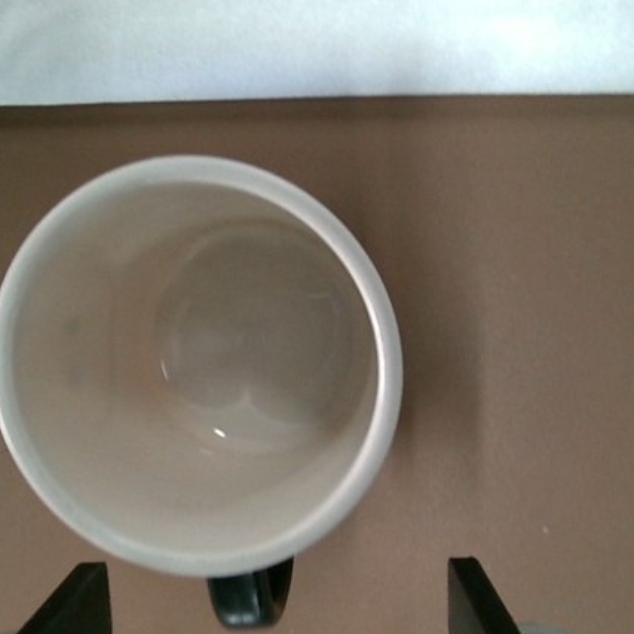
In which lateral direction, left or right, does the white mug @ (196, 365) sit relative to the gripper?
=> Left
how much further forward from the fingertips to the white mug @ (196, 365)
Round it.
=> 2 in
